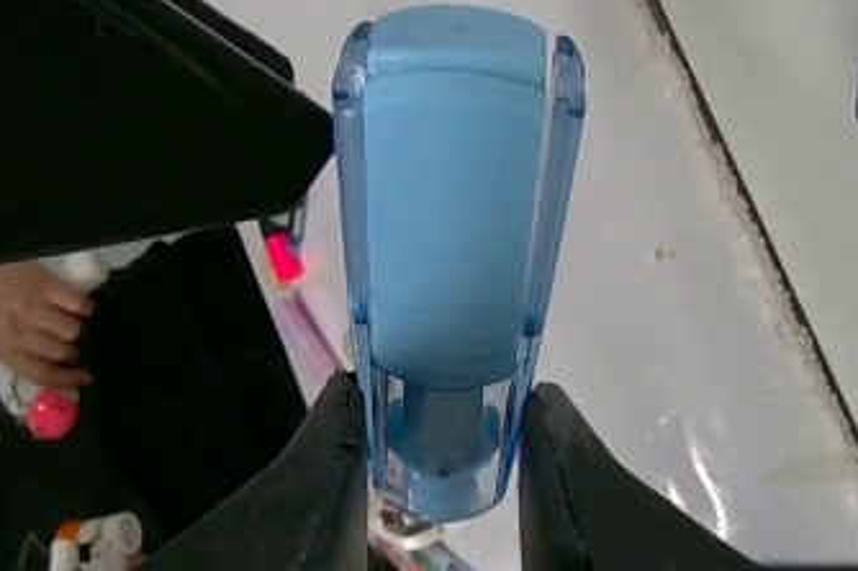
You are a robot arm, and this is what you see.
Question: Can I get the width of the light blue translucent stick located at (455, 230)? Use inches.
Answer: About 1.0in across.

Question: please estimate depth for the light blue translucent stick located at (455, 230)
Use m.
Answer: It's about 0.118m away.

